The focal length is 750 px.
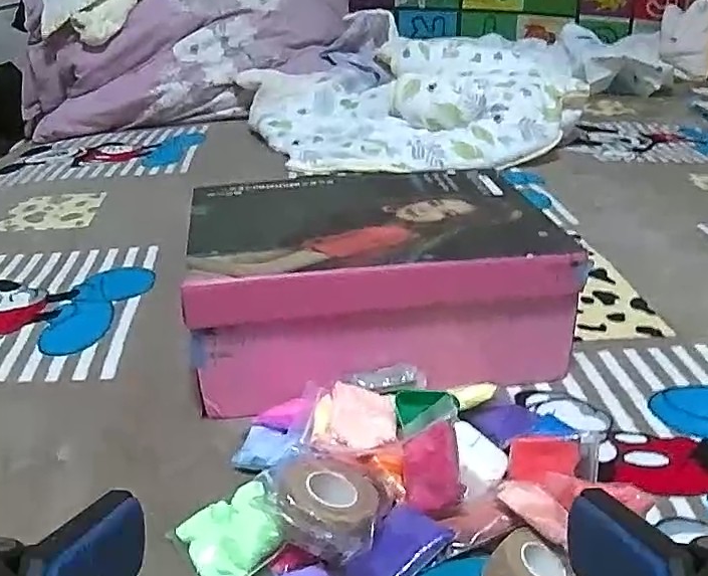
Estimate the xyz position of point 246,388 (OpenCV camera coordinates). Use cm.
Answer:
(-7.8, 7.2, 53.6)

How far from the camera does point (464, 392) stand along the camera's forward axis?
0.52 m

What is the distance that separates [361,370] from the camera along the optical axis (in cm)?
54.1

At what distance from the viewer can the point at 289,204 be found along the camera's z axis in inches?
24.72

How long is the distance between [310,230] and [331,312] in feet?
0.27

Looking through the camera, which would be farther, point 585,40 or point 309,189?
point 585,40

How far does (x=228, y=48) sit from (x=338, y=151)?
0.45 m

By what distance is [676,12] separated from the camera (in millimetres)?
1931

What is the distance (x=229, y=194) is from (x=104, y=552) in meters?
0.56

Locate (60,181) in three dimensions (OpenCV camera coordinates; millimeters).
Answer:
(-459, -170, 1110)

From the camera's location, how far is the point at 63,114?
4.544 feet

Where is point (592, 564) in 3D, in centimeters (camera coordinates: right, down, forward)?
(4.4, 5.0, 12.6)

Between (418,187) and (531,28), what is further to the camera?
(531,28)

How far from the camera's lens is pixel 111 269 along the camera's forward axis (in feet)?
2.61

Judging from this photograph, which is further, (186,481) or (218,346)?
(218,346)

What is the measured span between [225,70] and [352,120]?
1.002ft

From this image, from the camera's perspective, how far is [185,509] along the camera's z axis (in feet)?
1.47

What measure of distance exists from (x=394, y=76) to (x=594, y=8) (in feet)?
2.96

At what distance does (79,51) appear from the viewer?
4.587 feet

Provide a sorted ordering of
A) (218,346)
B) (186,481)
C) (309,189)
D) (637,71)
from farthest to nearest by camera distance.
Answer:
(637,71)
(309,189)
(218,346)
(186,481)

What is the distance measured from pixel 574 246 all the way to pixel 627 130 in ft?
3.15

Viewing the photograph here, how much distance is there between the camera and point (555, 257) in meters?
0.53

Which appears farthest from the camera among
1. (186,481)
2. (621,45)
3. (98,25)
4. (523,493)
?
(621,45)
